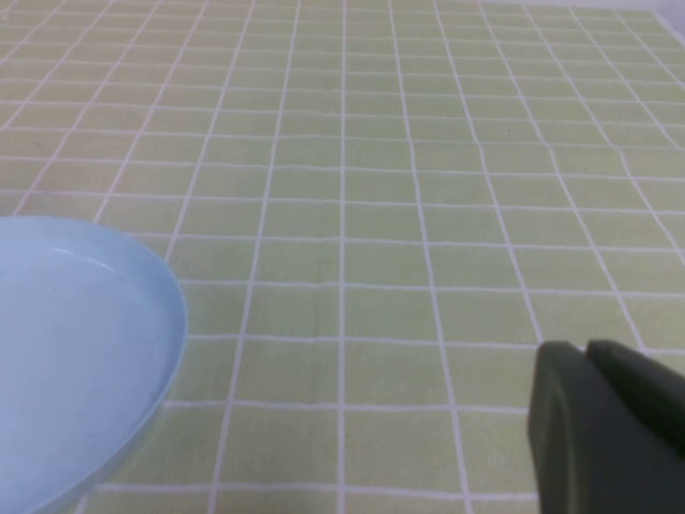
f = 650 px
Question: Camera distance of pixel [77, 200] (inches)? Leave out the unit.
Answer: 17.5

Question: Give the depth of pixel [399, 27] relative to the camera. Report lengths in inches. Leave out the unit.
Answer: 29.1

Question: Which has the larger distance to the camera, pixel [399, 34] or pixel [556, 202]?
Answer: pixel [399, 34]

